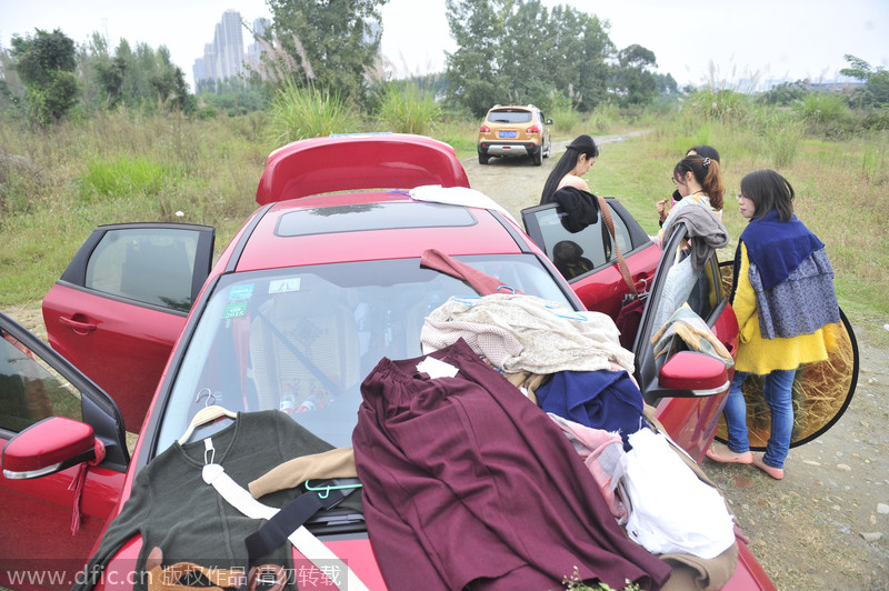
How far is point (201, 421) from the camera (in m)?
1.86
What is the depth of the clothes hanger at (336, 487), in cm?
162.3
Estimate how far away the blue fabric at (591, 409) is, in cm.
184.4
